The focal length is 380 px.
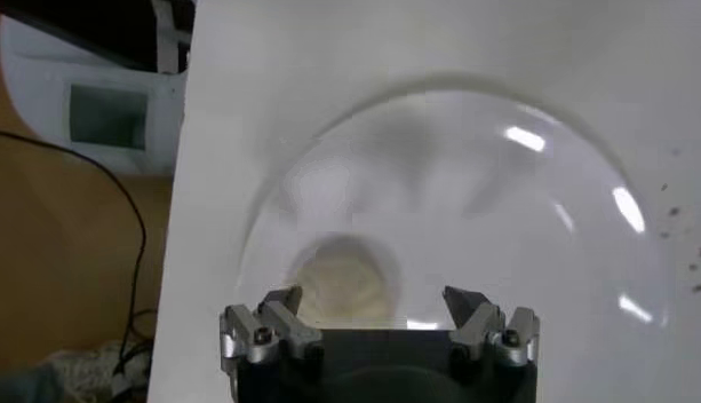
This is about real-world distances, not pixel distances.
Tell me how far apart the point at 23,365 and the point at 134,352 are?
444mm

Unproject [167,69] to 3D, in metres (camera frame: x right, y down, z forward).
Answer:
(-0.392, -0.283, 0.807)

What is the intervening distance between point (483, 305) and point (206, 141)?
239 millimetres

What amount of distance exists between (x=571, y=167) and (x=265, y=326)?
260 mm

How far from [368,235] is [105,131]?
30.27 inches

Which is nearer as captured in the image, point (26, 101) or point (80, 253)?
point (26, 101)

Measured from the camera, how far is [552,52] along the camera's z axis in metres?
0.305

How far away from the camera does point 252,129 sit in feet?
0.993

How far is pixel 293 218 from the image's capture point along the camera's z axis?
0.934 ft

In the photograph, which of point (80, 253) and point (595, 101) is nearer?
point (595, 101)

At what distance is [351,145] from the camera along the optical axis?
0.286 meters

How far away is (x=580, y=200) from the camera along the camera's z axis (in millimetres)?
292

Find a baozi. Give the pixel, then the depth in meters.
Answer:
[343,285], 0.260 meters

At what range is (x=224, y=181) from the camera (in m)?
0.301

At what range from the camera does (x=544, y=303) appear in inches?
11.63

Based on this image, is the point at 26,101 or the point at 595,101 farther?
the point at 26,101

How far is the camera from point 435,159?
0.295 m

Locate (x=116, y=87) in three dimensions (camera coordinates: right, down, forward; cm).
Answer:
(-50.0, -24.2, 80.3)
